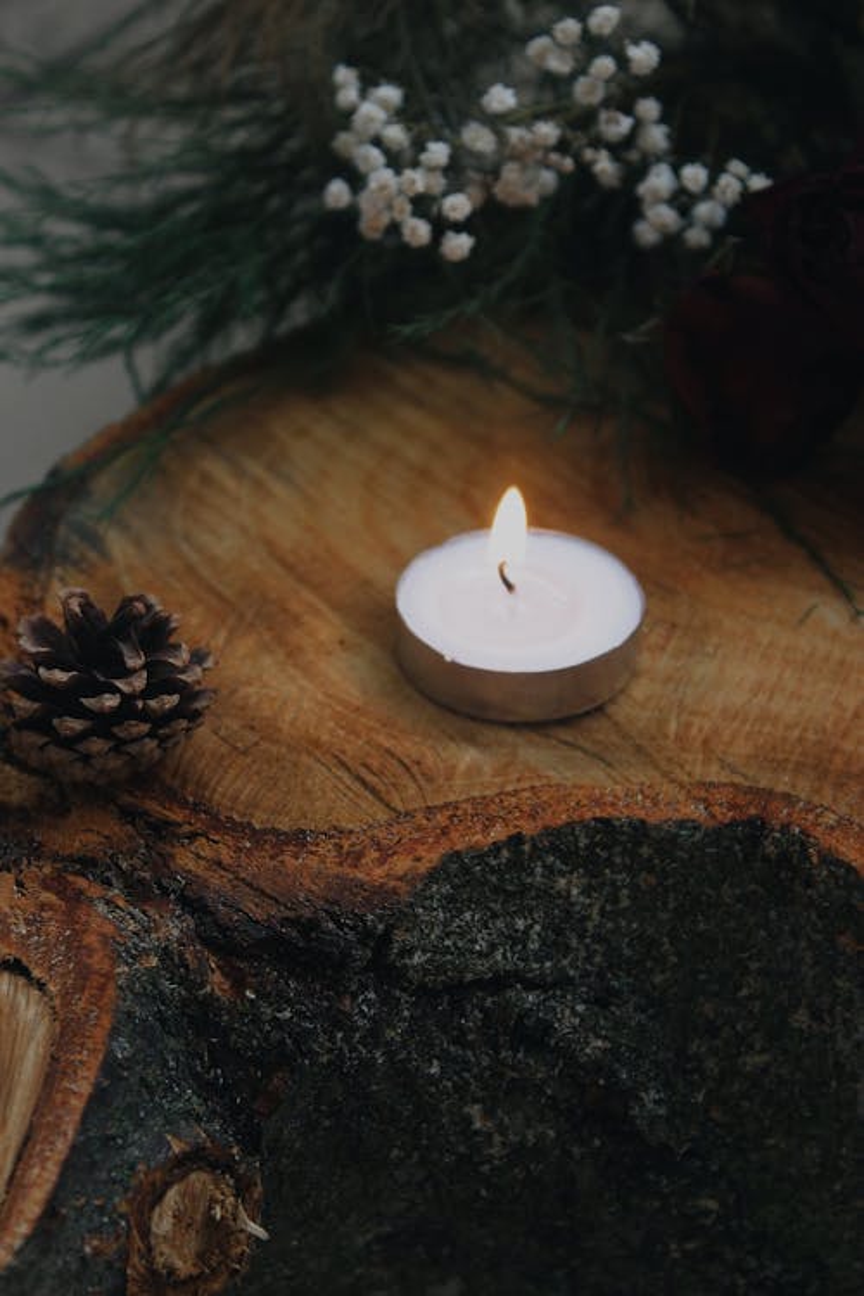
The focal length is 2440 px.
**Question:** What's the distance from my viewpoint to the small white bloom cluster @ <531, 147>? A rough figure will do. Reply in plain English.
**Answer:** Maybe 17in.

**Question:** Say the depth of the candle flame. A rough figure will do. Reply in plain English.
**Answer:** About 16in.

**Question:** Give me the depth of the lit tealight candle. A rough figure will do. Reply in plain English.
**Answer:** Looks like 15in.

**Question:** In this image, is the lit tealight candle narrower than 0.87in? True or false?
**Answer:** false

**Question:** The small white bloom cluster @ <531, 147> — real length? A rough figure will do. Reply in plain English.
**Answer:** Best guess, 3in.

